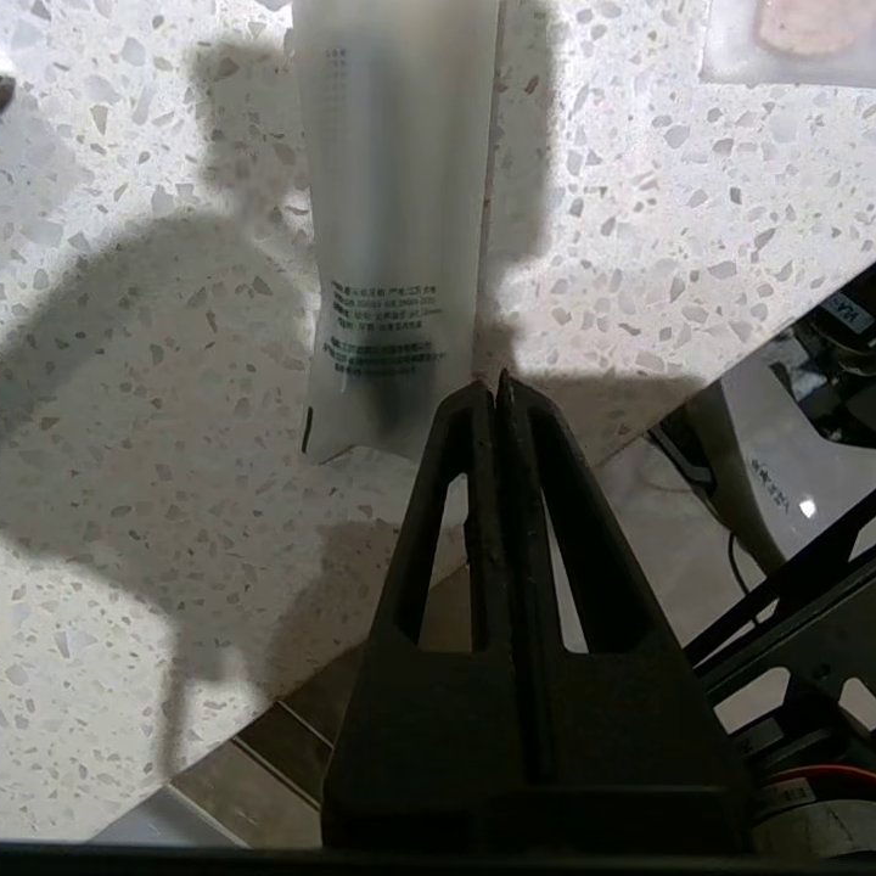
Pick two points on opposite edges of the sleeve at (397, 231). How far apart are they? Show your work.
Actual size: about 3.2 cm
Opposite edges: (313, 231), (482, 231)
Apparent size = 482 - 313 = 169 px
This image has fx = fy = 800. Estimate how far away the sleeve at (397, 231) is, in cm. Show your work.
Distance = focal length * actual size / apparent size = 800 * 3.2 / 169 = 15.1 cm
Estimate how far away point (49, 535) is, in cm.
18.2
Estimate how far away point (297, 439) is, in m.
0.174
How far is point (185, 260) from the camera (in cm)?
15.9
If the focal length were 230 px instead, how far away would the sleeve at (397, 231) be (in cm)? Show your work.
Distance = focal length * actual size / apparent size = 230 * 3.2 / 169 = 4.4 cm
